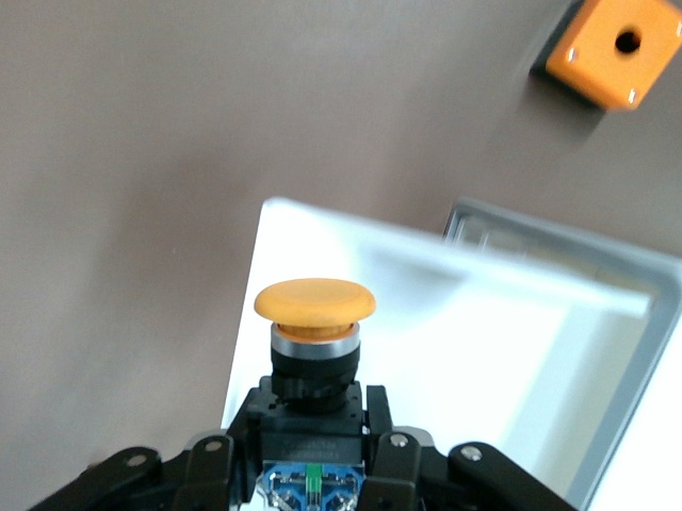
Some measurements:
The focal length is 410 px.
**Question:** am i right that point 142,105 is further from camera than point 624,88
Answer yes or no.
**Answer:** Yes

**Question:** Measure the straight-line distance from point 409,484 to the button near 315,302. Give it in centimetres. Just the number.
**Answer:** 5.9

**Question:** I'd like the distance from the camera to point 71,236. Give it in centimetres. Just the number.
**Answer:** 43.1

